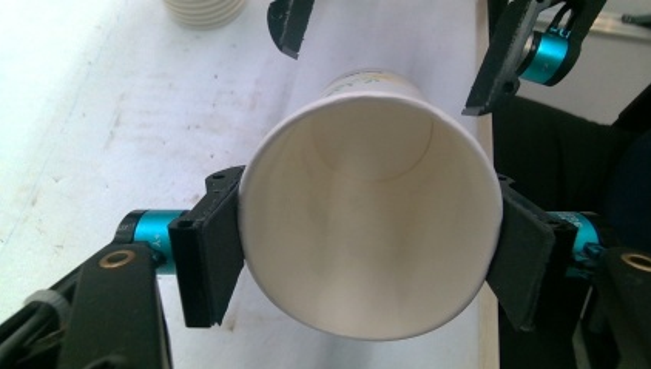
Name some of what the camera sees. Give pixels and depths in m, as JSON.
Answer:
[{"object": "cup", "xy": [369, 224], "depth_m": 0.130}]

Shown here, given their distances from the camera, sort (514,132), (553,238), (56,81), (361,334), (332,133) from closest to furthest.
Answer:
(553,238), (361,334), (332,133), (56,81), (514,132)

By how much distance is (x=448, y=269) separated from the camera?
0.309 feet

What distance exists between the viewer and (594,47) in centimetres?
103.8

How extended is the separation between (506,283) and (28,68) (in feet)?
1.180

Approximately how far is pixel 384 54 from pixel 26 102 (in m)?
0.280

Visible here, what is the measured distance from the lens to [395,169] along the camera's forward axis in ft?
0.504

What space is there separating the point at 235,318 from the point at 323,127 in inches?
5.00

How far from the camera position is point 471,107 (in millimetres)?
113

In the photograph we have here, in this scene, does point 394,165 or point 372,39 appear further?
point 372,39

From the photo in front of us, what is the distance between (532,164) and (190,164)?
1.069 feet

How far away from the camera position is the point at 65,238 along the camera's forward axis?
0.710ft

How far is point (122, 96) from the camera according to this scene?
25.6 centimetres

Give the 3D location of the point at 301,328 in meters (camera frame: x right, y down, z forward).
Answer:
(-0.014, 0.083, 0.193)

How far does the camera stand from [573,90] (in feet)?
3.235

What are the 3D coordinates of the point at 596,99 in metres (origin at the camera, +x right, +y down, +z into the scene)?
(0.792, -0.248, 0.971)

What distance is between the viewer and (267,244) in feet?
0.315

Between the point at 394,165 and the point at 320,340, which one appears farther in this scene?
the point at 320,340
